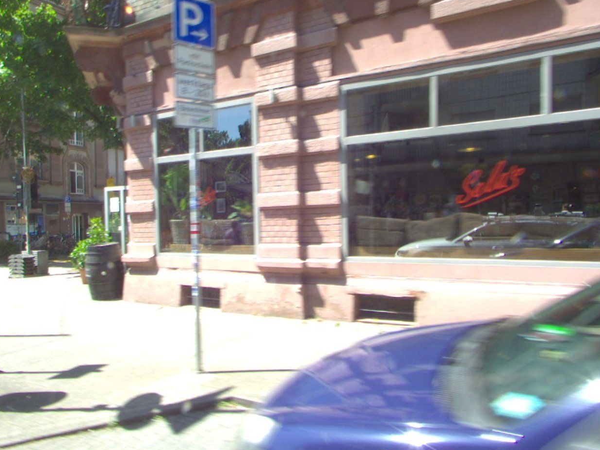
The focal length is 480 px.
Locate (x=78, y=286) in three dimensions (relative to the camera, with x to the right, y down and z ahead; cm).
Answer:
(-479, 128, 992)

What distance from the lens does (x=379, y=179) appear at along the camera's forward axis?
1193cm

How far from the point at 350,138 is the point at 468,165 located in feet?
18.1

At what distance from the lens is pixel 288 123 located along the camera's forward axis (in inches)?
269

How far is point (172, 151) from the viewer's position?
8.58m

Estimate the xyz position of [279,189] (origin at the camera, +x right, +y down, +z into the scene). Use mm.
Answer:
(-292, -476, 6766)

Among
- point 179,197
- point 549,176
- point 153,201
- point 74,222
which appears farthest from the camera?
point 74,222

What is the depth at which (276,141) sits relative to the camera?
678 centimetres

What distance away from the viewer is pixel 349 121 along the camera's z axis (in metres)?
7.18

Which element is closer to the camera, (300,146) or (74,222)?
(300,146)

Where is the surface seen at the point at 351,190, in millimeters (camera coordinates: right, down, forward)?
(723, -462, 6816)

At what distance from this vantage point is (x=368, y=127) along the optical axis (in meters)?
11.1

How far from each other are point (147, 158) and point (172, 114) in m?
3.80

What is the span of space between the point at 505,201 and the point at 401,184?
3295mm

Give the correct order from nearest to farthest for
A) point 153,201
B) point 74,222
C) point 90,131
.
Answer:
point 153,201 → point 90,131 → point 74,222

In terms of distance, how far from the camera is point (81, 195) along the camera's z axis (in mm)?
32350

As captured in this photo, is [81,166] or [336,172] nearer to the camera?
[336,172]

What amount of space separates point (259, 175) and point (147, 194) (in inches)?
89.8

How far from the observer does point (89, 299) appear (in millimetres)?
8261

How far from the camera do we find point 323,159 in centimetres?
657

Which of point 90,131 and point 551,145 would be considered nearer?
point 551,145

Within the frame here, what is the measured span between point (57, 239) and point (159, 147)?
79.3ft

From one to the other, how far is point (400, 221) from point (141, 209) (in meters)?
4.26
